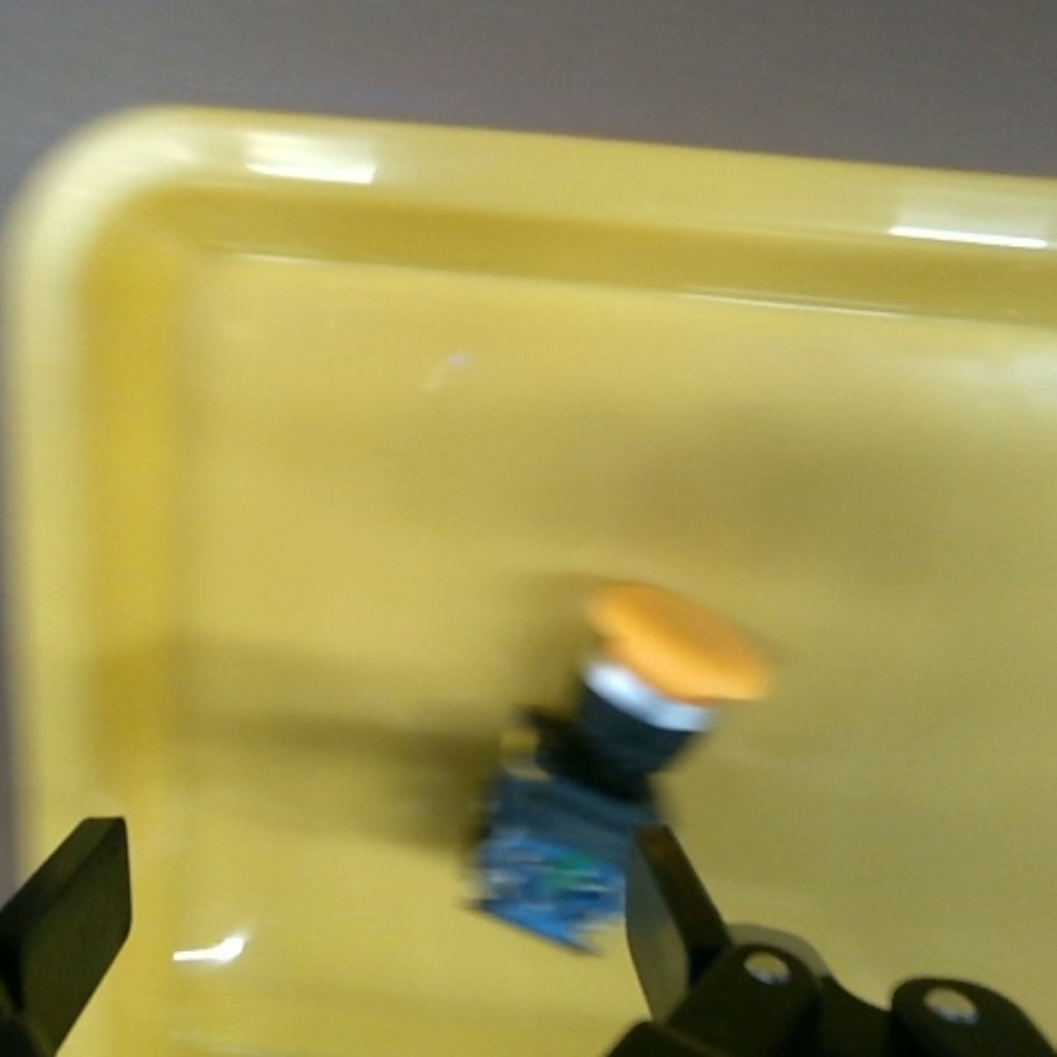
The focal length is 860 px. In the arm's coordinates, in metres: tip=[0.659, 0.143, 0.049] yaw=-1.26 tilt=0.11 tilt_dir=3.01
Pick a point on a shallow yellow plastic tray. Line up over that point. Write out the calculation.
Shallow yellow plastic tray: at (364, 390)
Going straight down, the gripper lands at: (405, 728)
Error right in the image ≈ -0.008 m
Error up in the image ≈ 0.083 m
Image right, in the arm's axes = (cos(yaw), sin(yaw)) = (cos(-1.26), sin(-1.26)) = (0.306, -0.952)
Image up, in the arm's axes = (-sin(yaw), cos(yaw)) = (0.952, 0.306)
Move = error right × image right + error up × image up = -0.008 × (0.306, -0.952) + 0.083 × (0.952, 0.306) = (0.077, 0.033) m
New position = tip + move = (0.659, 0.143) + (0.077, 0.033) = (0.736, 0.176) m
Distance to move = √(0.077² + 0.033²) = 0.084 m
Lined up to begin with (within 0.02 m)? 0.084 ≥ 0.02, so no
